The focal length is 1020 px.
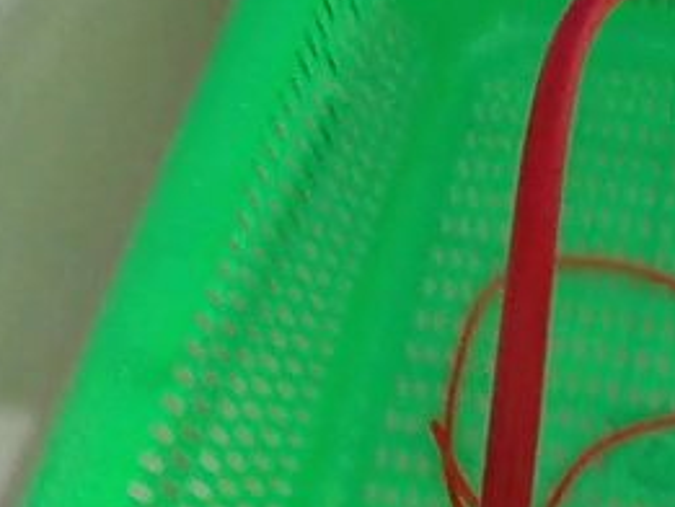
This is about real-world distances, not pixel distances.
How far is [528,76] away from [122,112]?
146 mm

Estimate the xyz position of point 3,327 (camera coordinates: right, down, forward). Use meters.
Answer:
(-0.105, 0.023, 0.341)

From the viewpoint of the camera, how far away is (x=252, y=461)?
0.288 meters

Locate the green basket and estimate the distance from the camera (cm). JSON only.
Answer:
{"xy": [169, 404], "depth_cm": 24.9}

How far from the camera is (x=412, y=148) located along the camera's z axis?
352 mm

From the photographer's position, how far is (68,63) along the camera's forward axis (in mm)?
341

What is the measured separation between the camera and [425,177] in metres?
0.351

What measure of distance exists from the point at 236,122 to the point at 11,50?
90mm

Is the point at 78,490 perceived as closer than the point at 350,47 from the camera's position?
Yes

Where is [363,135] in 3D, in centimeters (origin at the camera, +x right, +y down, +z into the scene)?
(0.9, -3.8, 32.8)

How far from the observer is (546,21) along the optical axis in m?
0.365

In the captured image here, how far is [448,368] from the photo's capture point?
0.320 m

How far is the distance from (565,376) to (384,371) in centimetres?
5.7

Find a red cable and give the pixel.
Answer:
[536,197]

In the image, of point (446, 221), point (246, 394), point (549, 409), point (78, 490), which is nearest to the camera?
point (78, 490)

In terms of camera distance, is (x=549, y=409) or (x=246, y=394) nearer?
(x=246, y=394)

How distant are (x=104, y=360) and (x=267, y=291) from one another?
5.7 centimetres

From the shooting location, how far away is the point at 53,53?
1.093 ft

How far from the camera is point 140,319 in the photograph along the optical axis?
0.246m
